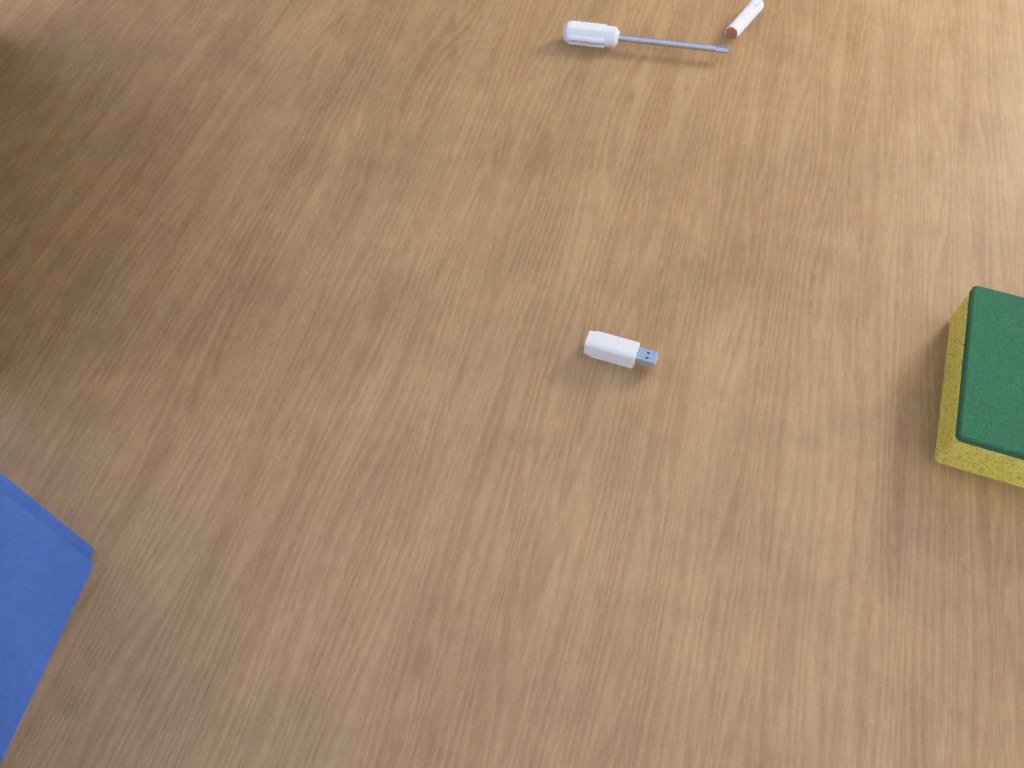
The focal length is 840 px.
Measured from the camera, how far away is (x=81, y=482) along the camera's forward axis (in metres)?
0.46

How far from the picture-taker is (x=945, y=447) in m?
0.45

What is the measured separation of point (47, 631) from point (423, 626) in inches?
7.09

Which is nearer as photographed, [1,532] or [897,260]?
[1,532]

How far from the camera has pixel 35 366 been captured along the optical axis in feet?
1.63

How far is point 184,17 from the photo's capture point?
0.67 m

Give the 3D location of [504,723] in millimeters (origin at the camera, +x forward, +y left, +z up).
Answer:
(391, 4, -159)

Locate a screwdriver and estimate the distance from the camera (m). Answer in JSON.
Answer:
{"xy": [612, 38], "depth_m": 0.632}

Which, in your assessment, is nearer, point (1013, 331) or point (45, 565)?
point (45, 565)

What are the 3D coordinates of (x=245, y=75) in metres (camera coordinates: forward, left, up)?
(0.631, 0.201, 0.233)

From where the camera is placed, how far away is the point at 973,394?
444mm

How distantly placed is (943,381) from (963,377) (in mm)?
32

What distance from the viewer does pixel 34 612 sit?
1.280ft

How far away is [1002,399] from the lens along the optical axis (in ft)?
1.45

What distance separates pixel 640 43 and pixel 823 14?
0.511ft

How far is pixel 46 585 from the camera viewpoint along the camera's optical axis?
396 millimetres

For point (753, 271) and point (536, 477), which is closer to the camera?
point (536, 477)

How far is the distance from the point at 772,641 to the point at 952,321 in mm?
231
